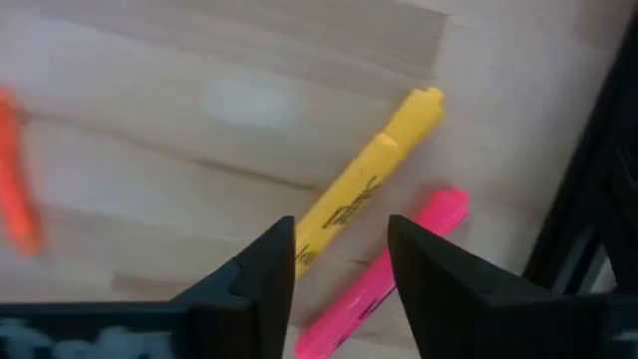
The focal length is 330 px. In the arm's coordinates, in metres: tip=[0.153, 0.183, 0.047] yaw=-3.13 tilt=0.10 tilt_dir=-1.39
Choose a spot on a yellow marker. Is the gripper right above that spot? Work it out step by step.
Yellow marker: at (364, 184)
Going straight down, the gripper lands at: (342, 193)
Gap right in the picture ≈ 0.010 m
Gap up in the picture ≈ 0.005 m
Picture right, in the arm's axes = (cos(yaw), sin(yaw)) = (cos(-3.13), sin(-3.13)) = (-1.000, -0.012)
Picture up, in the arm's axes = (-sin(yaw), cos(yaw)) = (0.012, -1.000)
Move = gap right * picture right + gap up * picture up = 0.010 * (-1.000, -0.012) + 0.005 * (0.012, -1.000) = (-0.010, -0.005) m
Target = tip + move = (0.153, 0.183) + (-0.010, -0.005) = (0.143, 0.178) m
Distance to move = sqrt((-0.010)^2 + (-0.005)^2) = 0.011 m
Lined up (within 0.02 m)? 0.011 < 0.02, so yes
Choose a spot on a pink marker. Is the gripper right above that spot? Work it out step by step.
Pink marker: at (384, 269)
Going straight down, the gripper lands at: (342, 193)
Gap right in the picture ≈ 0.022 m
Gap up in the picture ≈ -0.040 m
Picture right, in the arm's axes = (cos(yaw), sin(yaw)) = (cos(-3.13), sin(-3.13)) = (-1.000, -0.012)
Picture up, in the arm's axes = (-sin(yaw), cos(yaw)) = (0.012, -1.000)
Move = gap right * picture right + gap up * picture up = 0.022 * (-1.000, -0.012) + (-0.040) * (0.012, -1.000) = (-0.022, 0.040) m
Target = tip + move = (0.153, 0.183) + (-0.022, 0.040) = (0.131, 0.223) m
Distance to move = sqrt((-0.022)^2 + 0.040^2) = 0.046 m
Lined up (within 0.02 m)? 0.046 >= 0.02, so no
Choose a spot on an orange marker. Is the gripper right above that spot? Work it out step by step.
Orange marker: at (18, 203)
Going straight down, the gripper lands at: (342, 193)
Gap right in the picture ≈ -0.165 m
Gap up in the picture ≈ -0.010 m
Picture right, in the arm's axes = (cos(yaw), sin(yaw)) = (cos(-3.13), sin(-3.13)) = (-1.000, -0.012)
Picture up, in the arm's axes = (-sin(yaw), cos(yaw)) = (0.012, -1.000)
Move = gap right * picture right + gap up * picture up = -0.165 * (-1.000, -0.012) + (-0.010) * (0.012, -1.000) = (0.165, 0.012) m
Target = tip + move = (0.153, 0.183) + (0.165, 0.012) = (0.318, 0.195) m
Distance to move = sqrt(0.165^2 + 0.012^2) = 0.165 m
Lined up (within 0.02 m)? 0.165 >= 0.02, so no
